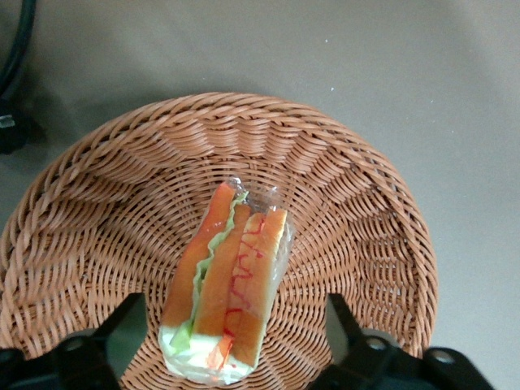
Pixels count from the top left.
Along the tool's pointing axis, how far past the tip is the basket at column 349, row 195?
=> About 7.6cm.
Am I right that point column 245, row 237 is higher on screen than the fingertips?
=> Yes.
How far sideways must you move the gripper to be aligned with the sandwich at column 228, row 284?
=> Left: 0.4cm.
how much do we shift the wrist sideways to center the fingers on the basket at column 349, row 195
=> Right: 7.7cm.
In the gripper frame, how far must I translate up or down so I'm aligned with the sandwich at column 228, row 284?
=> Up: 1.4cm.
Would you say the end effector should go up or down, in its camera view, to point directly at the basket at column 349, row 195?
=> Up.
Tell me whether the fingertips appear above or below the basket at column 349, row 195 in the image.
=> Below.
